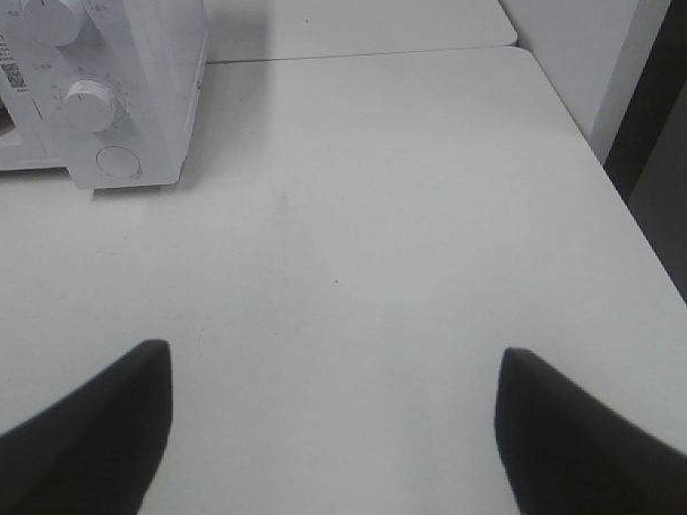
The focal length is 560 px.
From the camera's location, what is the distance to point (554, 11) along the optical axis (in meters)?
0.613

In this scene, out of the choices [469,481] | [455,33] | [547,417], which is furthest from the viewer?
[455,33]

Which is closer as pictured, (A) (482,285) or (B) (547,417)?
(B) (547,417)

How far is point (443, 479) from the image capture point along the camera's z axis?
34.7cm

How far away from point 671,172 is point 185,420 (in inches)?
41.50

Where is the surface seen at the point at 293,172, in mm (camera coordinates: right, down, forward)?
(-48, -82, 540)

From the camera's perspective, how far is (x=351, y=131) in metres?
0.581

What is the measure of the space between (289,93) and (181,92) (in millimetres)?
140

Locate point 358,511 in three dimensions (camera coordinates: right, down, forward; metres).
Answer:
(0.008, 0.147, 0.336)

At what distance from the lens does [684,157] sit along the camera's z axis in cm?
104.8

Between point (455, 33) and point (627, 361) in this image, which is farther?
point (455, 33)

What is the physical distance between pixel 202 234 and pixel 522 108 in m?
0.361

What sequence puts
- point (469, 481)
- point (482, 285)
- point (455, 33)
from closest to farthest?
point (469, 481), point (482, 285), point (455, 33)

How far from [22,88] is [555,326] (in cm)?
44.0

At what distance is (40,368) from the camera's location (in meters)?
0.405

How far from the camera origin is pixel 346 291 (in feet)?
1.454

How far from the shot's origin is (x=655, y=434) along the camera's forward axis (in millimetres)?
364

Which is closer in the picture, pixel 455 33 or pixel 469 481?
pixel 469 481

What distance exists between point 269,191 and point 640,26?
0.349 meters

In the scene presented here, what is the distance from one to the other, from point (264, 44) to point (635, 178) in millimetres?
871

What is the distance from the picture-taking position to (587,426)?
0.295 feet

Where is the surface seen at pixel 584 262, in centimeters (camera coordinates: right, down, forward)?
(19.3, 0.3, 45.9)

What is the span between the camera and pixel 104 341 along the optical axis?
1.374 feet
